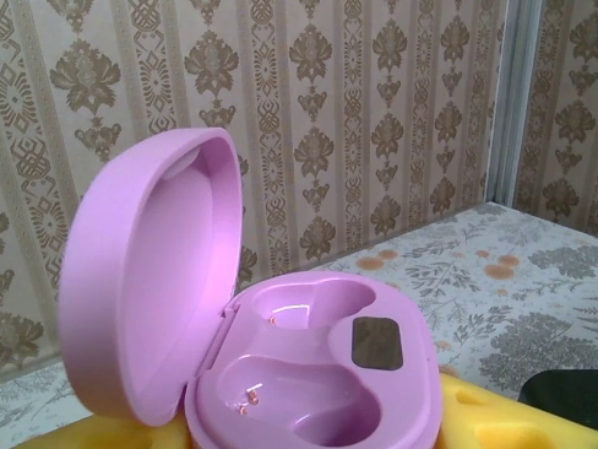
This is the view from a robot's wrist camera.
In this image, the depth of the case at (313, 398) is roughly 3 inches.
Of the surface at (242, 146) and the surface at (594, 433), the one with the larger depth is the surface at (242, 146).
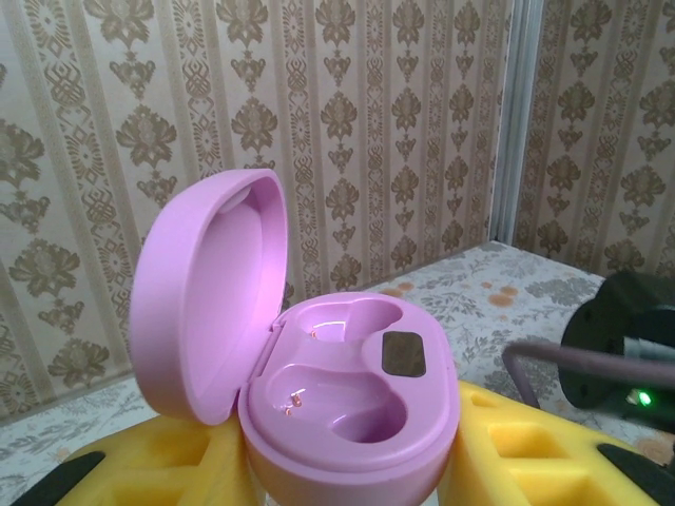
In this image, the depth of the surface at (548, 382) is roughly 20 inches.
Of the lid at (206, 306) and the charging case at (353, 469), the one with the larger depth is the lid.
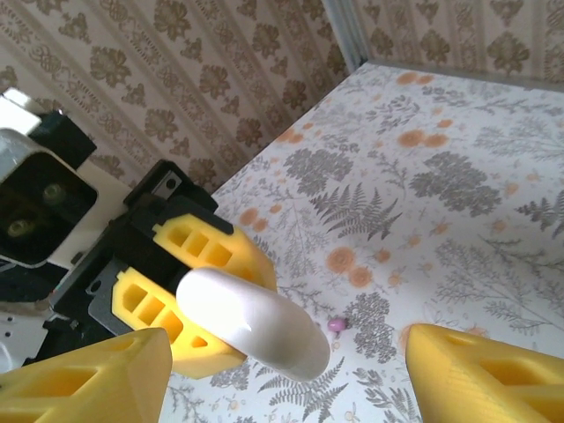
In this image, the depth of the surface at (352, 166) is roughly 23 inches.
Of the tiny pinkish earbud at (337, 325) and the surface at (454, 167), the one with the larger depth is the surface at (454, 167).
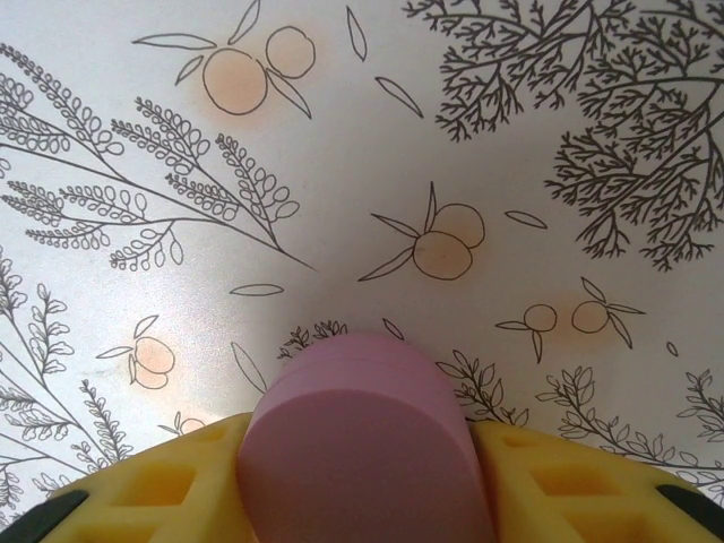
In this image, the depth of the surface at (87, 27) is roughly 3 inches.
Of the surface at (44, 412) and the pink oval pebble at (360, 396), the one with the larger depth is the surface at (44, 412).
